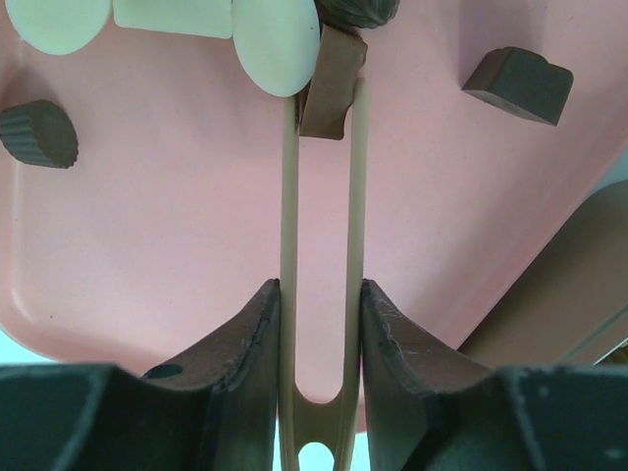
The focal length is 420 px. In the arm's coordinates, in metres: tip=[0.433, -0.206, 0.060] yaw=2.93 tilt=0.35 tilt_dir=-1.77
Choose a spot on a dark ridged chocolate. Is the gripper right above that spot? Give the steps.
Dark ridged chocolate: pixel (36, 130)
Spot straight below the gripper: (323, 227)
Offset right in the picture ≈ -0.100 m
Offset up in the picture ≈ 0.050 m
Picture right, in the arm's axes = (cos(yaw), sin(yaw)) = (cos(2.93), sin(2.93)) = (-0.978, 0.210)
Picture up, in the arm's axes = (-sin(yaw), cos(yaw)) = (-0.210, -0.978)
Move = offset right · picture right + offset up · picture up = -0.100 · (-0.978, 0.210) + 0.050 · (-0.210, -0.978) = (0.087, -0.070) m
Goal = tip + move = (0.433, -0.206) + (0.087, -0.070) = (0.520, -0.276) m
Length of the move = √(0.087² + (-0.070)²) = 0.112 m
Lined up (within 0.02 m)? 0.112 ≥ 0.02, so no
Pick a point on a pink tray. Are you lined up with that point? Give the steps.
Pink tray: pixel (131, 237)
Spot straight below the gripper: (323, 227)
Offset right in the picture ≈ -0.088 m
Offset up in the picture ≈ -0.006 m
Picture right, in the arm's axes = (cos(yaw), sin(yaw)) = (cos(2.93), sin(2.93)) = (-0.978, 0.210)
Picture up, in the arm's axes = (-sin(yaw), cos(yaw)) = (-0.210, -0.978)
Move = offset right · picture right + offset up · picture up = -0.088 · (-0.978, 0.210) + (-0.006) · (-0.210, -0.978) = (0.087, -0.013) m
Goal = tip + move = (0.433, -0.206) + (0.087, -0.013) = (0.520, -0.219) m
Length of the move = √(0.087² + (-0.013)²) = 0.088 m
Lined up (within 0.02 m)? 0.088 ≥ 0.02, so no
